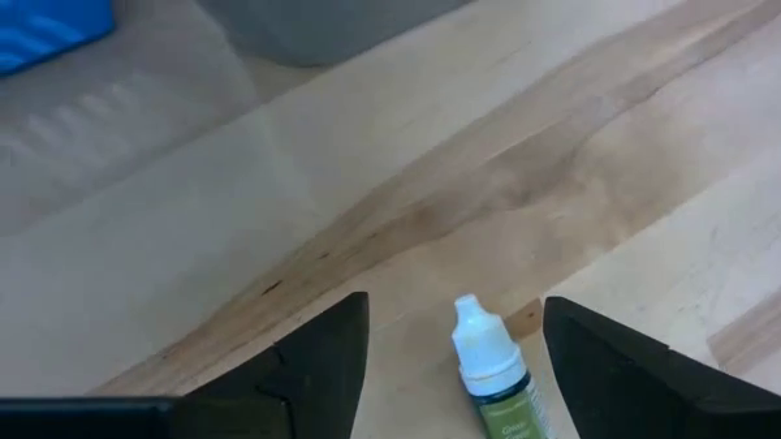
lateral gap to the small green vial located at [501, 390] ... right 1.1 centimeters
